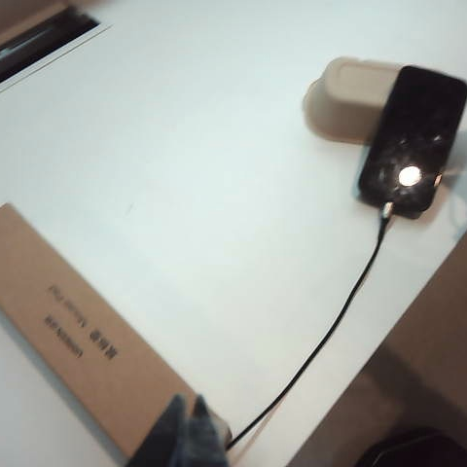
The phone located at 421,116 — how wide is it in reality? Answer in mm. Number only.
81
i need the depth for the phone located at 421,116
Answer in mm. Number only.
498
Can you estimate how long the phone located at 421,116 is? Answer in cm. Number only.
16.0
